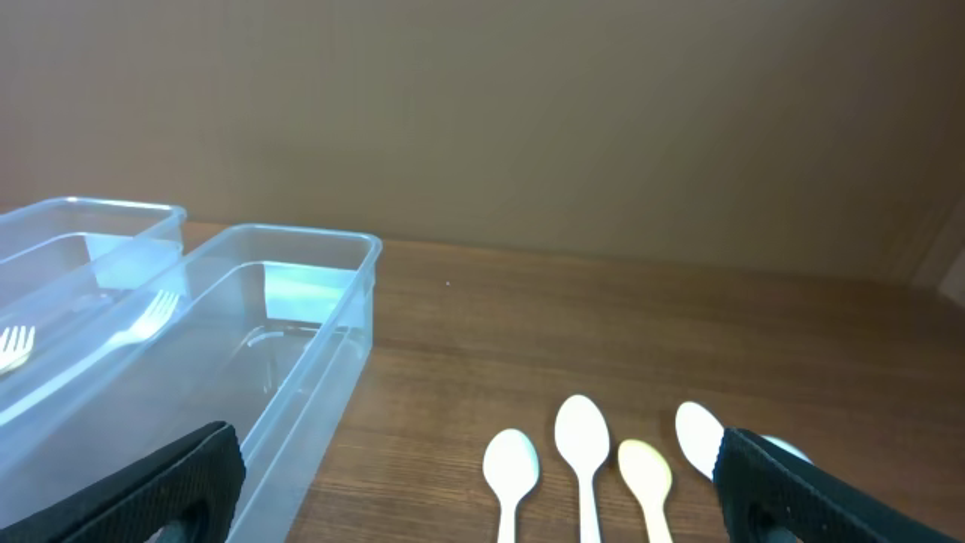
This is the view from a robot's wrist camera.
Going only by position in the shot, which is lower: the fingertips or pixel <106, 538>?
pixel <106, 538>
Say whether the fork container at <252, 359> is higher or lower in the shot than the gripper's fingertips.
higher
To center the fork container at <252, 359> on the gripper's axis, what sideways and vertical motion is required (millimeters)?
left: 187 millimeters and down: 162 millimeters
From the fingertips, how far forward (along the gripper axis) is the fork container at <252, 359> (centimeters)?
26.0 centimeters
